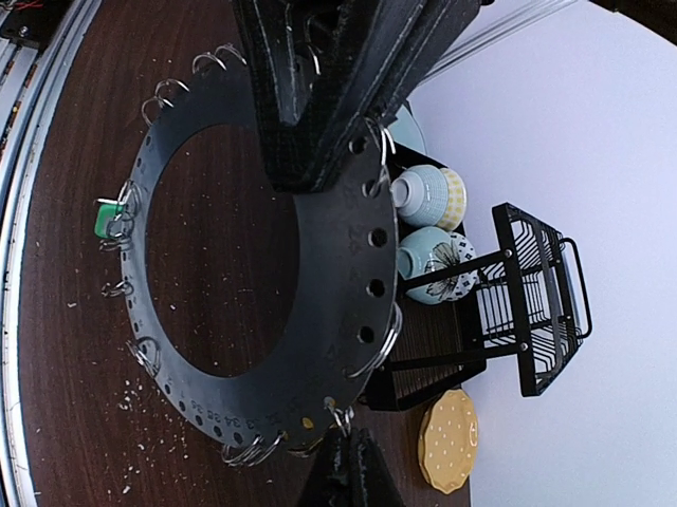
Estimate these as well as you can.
shallower of pixel 168,87 and pixel 78,379:
Pixel 78,379
pixel 622,218 camera distance:
19.2 inches
pixel 294,288 vs pixel 103,106 closest:
Pixel 103,106
measured depth of pixel 378,208:
3.2 inches
measured depth of pixel 369,475:
2.6 inches
